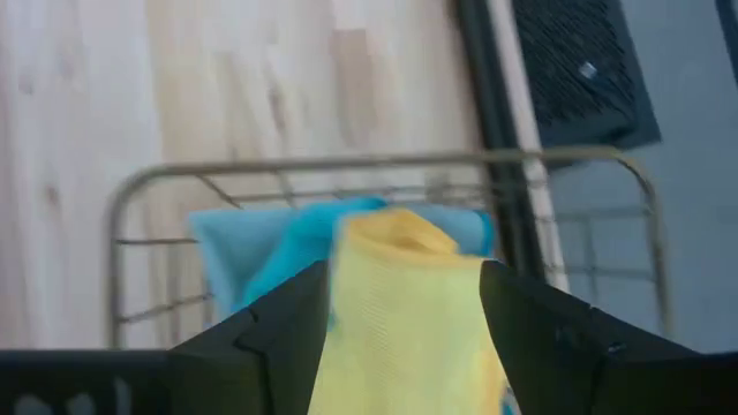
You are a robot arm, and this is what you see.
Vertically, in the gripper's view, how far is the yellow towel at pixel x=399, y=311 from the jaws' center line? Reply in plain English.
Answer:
30 mm down in the wrist view.
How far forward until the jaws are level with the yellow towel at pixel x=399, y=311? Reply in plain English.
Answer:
Approximately 23 mm.
